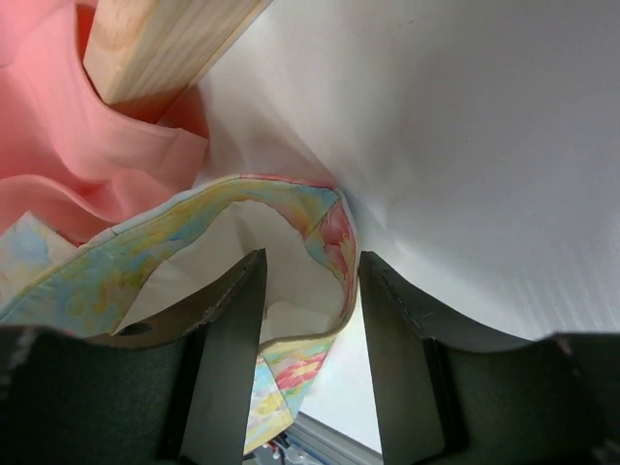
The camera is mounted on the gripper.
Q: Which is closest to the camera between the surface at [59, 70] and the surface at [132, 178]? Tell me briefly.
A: It's the surface at [59, 70].
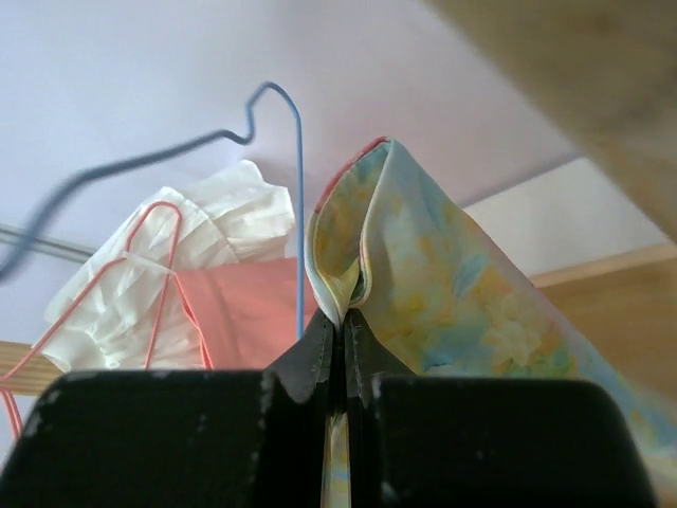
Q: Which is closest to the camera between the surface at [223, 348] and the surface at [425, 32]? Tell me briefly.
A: It's the surface at [425, 32].
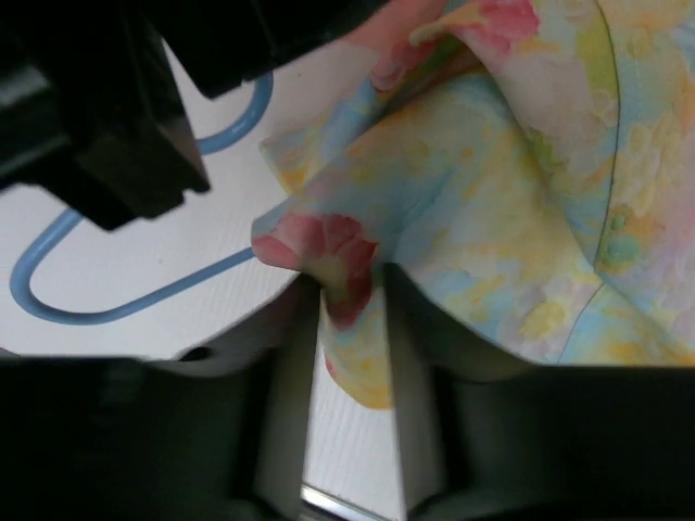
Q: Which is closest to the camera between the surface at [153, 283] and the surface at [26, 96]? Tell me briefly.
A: It's the surface at [26, 96].
